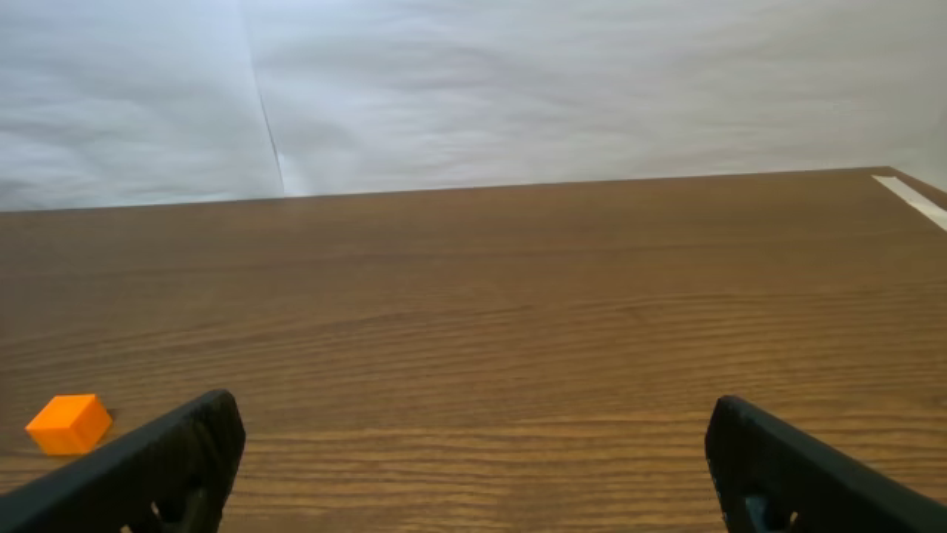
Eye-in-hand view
Prompt: How much more must the gripper move forward for its fingers to be level with the orange cube? Use centimetres.
Response: 13.7 centimeters

Prompt: Should the end effector go left or right so it's aligned with the orange cube?
Response: left

Prompt: Up or down from the gripper's aim in the wrist cam: how far to the orange cube? Use centimetres.
Response: down by 15.2 centimeters

